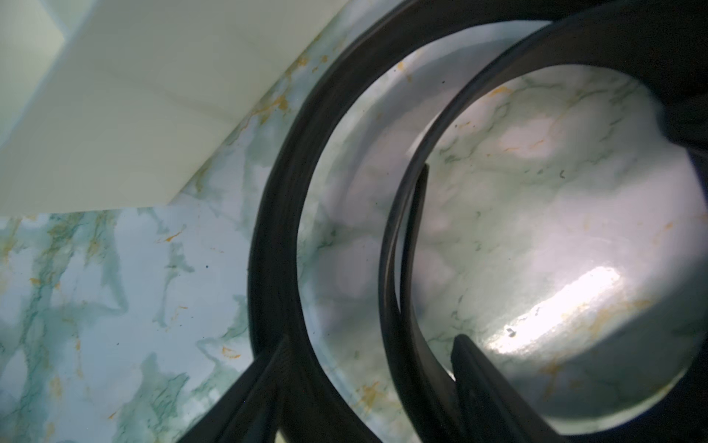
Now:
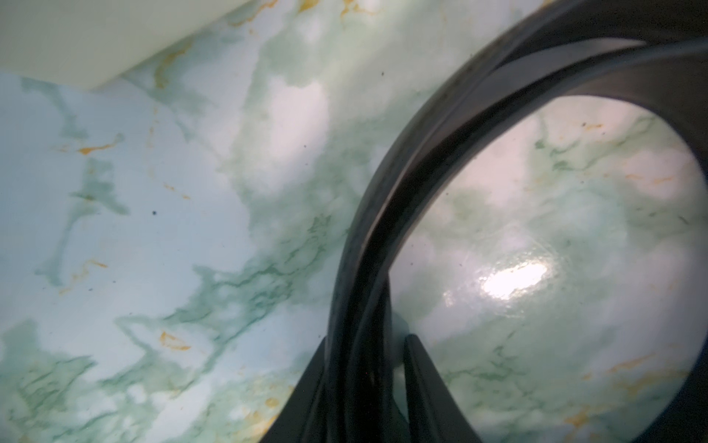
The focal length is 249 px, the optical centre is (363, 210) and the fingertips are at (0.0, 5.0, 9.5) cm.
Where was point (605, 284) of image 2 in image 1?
[524, 238]
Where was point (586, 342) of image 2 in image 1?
[528, 291]
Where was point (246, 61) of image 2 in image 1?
[239, 162]
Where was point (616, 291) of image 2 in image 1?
[537, 241]
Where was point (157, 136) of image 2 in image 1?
[202, 219]
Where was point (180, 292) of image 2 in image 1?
[228, 315]
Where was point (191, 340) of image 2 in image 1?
[239, 349]
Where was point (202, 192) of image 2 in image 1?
[229, 246]
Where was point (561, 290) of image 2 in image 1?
[489, 252]
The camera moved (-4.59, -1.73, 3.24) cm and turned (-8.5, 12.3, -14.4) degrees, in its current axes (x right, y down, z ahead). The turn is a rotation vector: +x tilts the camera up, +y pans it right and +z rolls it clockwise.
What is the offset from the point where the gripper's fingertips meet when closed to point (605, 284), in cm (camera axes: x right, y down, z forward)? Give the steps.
Match in image 1: (524, 238)
Lens distortion: small
Without the rotation = (524, 238) rotated by (8.5, -12.3, 14.4) degrees = (449, 229)
Shift in x = 449 − 605 = -156 px
Pixels from centre = 449 − 363 = 86 px
Depth = (focal length × move right − pixels from centre × move ahead) ÷ shift = (249 × (-4.59) − 86 × 3.24) ÷ (-156) = (-1142.91 − 278.64) ÷ (-156) = -1421.55 ÷ (-156) = 9.1 cm
Right of the camera = (x − centre x) × depth ÷ focal length = (605 − 363) × 9.1 ÷ 249 = 8.8 cm
Down from the camera = (y − centre y) × depth ÷ focal length = (284 − 210) × 9.1 ÷ 249 = 2.7 cm
From the fingertips = (right, down, depth) − fingertips = (8.8, 2.7, 9.1) − (0.0, 5.0, 9.5) = (8.8, -2.3, -0.4) cm
If I closed now, would that point be between the fingertips? no
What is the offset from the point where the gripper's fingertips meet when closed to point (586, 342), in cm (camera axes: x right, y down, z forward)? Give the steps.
Match in image 1: (528, 291)
Lens distortion: small
Without the rotation = (528, 291) rotated by (8.5, -12.3, 14.4) degrees = (438, 273)
Shift in x = 438 − 586 = -148 px
Pixels from centre = 438 − 363 = 75 px
Depth = (focal length × move right − pixels from centre × move ahead) ÷ shift = (249 × (-4.59) − 75 × 3.24) ÷ (-148) = (-1142.91 − 243) ÷ (-148) = -1385.91 ÷ (-148) = 9.4 cm
Right of the camera ≈ 8.5 cm
Down from the camera ≈ 4.7 cm
From the fingertips = (right, down, depth) − fingertips = (8.5, 4.7, 9.4) − (0.0, 5.0, 9.5) = (8.5, -0.3, -0.1) cm
If I closed now, would that point be between the fingertips? no
